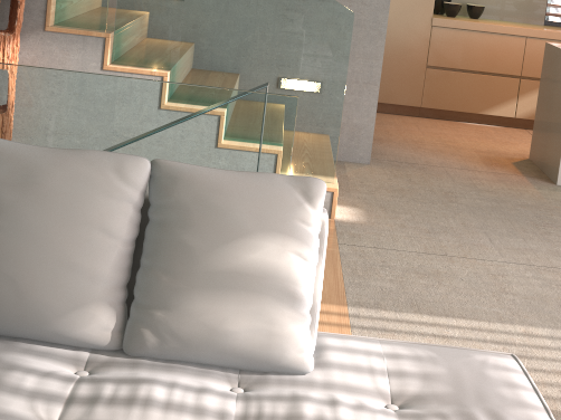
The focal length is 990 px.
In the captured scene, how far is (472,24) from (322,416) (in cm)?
665

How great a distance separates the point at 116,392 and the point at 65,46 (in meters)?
3.14

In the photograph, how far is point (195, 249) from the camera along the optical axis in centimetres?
255

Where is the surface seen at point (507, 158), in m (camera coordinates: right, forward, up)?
(1.72, 7.47, 0.39)

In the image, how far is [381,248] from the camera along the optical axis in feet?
16.4

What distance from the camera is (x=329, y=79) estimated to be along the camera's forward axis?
526cm

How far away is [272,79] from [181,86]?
2158mm

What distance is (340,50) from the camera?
17.1 feet

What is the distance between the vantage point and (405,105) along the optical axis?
8757 mm

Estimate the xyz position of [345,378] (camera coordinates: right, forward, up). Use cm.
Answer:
(17, 263, -42)

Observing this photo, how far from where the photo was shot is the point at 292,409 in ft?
7.85

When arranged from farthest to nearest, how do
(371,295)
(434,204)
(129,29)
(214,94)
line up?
(434,204) > (129,29) > (371,295) > (214,94)

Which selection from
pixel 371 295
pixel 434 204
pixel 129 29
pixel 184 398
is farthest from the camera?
pixel 434 204

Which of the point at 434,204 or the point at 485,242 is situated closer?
the point at 485,242

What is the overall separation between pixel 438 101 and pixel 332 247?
13.4 feet

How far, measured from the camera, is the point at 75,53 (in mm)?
5156

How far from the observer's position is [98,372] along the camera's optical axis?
8.32ft

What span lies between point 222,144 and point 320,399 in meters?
1.02

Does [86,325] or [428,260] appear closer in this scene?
[86,325]

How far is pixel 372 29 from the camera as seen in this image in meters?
6.50

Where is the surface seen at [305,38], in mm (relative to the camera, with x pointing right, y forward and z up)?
(134, 5204, 909)

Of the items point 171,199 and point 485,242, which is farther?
point 485,242

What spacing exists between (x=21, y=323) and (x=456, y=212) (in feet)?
12.0
